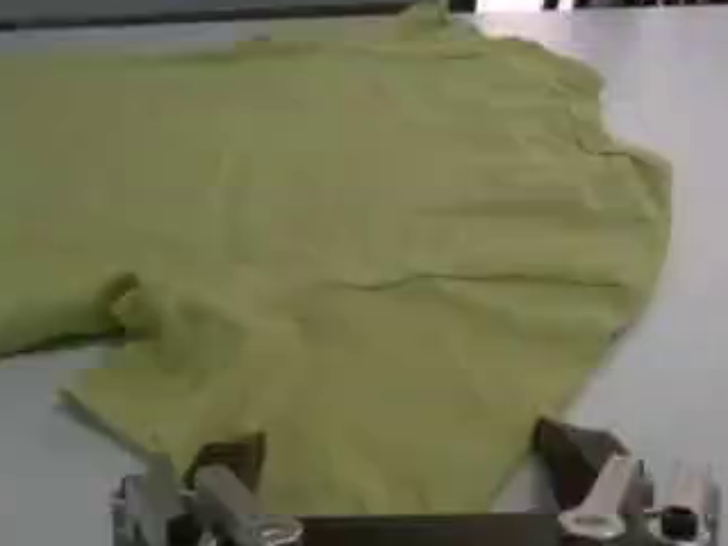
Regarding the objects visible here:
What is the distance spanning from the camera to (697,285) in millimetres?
274

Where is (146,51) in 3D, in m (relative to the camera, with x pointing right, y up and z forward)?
(-0.148, 0.151, 0.523)

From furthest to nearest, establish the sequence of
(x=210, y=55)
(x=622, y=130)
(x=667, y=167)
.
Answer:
(x=210, y=55) > (x=622, y=130) > (x=667, y=167)

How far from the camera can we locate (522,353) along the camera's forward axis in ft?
0.793

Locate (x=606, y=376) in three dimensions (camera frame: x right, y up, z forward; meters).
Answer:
(0.078, -0.033, 0.238)

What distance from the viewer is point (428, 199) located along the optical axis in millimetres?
330

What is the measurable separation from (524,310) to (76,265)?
0.576 ft

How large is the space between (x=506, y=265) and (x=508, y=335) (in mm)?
42

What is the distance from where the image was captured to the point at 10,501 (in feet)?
0.686

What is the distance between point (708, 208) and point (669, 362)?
4.21 inches

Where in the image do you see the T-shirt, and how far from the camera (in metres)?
(267,201), 0.340 metres

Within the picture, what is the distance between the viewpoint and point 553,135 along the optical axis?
0.378 meters

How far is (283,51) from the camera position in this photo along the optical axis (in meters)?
0.498

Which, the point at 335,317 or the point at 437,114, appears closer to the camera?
the point at 335,317

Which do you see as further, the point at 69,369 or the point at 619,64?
the point at 619,64

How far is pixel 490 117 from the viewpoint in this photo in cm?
40.2

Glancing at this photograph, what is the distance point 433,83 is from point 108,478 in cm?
30.8

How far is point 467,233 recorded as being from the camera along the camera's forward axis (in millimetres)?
306
